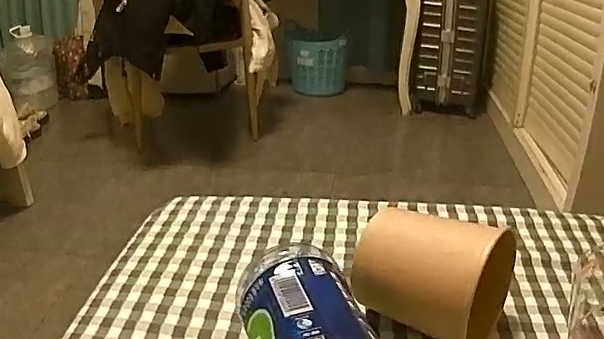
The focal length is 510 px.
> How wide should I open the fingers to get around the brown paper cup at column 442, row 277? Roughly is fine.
approximately 7 centimetres
